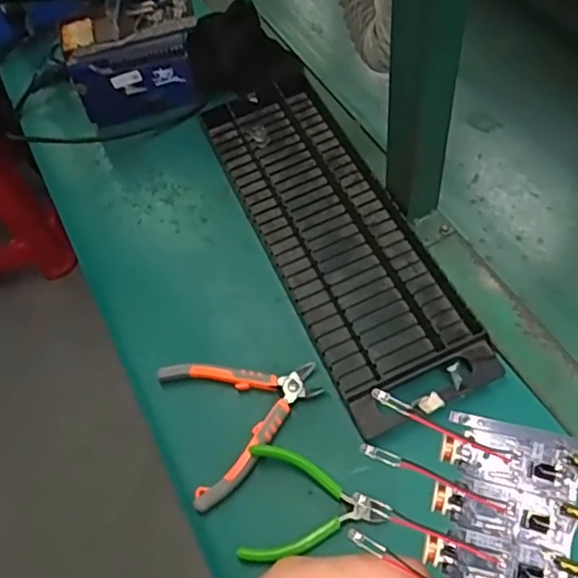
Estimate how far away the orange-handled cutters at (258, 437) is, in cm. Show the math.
Endpoints: (157, 370), (314, 370)
True size ~ 13.9 cm
Apparent size = 314 - 157 = 157 px
Focal length ~ 620 px
Distance from the camera = focal length * true size / apparent size = 620 * 13.9 / 157 = 54.9 cm
